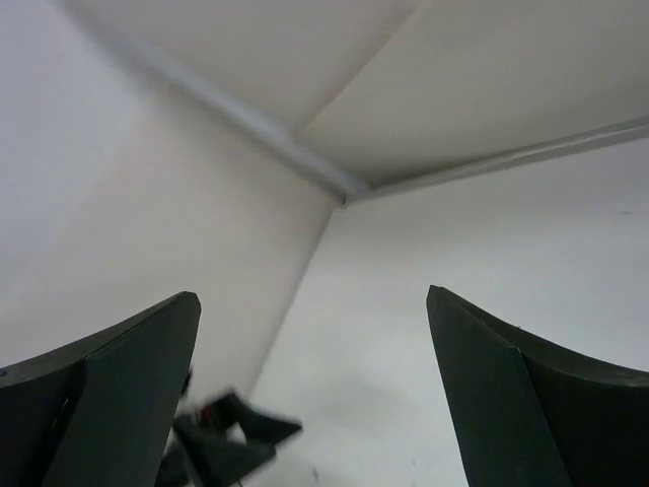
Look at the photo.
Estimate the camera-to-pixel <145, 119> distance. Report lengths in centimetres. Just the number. 92.4
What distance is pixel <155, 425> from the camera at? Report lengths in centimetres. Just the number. 11.2
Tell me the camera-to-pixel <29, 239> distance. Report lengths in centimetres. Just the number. 78.9
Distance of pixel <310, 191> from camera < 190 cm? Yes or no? yes
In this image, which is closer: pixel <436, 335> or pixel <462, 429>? pixel <462, 429>
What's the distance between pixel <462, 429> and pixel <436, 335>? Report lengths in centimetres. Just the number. 3.4
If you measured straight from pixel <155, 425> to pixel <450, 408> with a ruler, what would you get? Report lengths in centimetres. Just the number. 8.8
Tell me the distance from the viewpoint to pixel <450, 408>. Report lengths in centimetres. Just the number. 12.5
